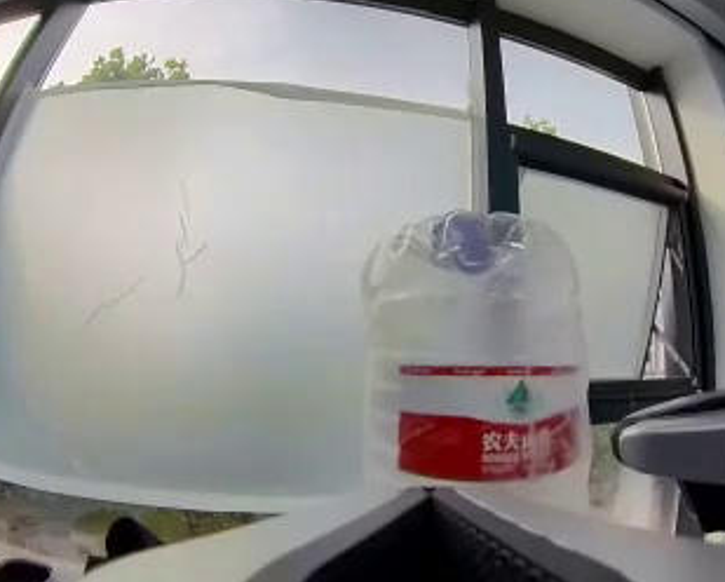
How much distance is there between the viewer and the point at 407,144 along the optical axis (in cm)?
108.5

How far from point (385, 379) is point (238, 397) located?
701mm

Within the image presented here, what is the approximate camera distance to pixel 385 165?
1062 mm

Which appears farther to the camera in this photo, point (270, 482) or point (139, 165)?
point (139, 165)

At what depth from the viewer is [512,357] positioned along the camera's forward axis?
27.7 cm

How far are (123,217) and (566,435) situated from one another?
1.188m

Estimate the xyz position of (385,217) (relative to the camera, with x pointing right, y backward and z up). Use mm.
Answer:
(65, -1026, 216)

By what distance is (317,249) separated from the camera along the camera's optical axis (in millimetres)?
992

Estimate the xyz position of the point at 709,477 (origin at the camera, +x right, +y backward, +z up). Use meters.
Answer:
(0.144, -0.093, -0.079)

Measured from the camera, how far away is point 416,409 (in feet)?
0.973

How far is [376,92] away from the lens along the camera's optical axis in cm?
112.2

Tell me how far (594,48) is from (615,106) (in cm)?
31.5

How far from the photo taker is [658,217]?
115.3 centimetres

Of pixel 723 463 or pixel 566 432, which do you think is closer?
pixel 723 463

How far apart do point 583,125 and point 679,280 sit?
75.2 cm

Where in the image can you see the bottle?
[475, 355]

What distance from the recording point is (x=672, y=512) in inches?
35.00
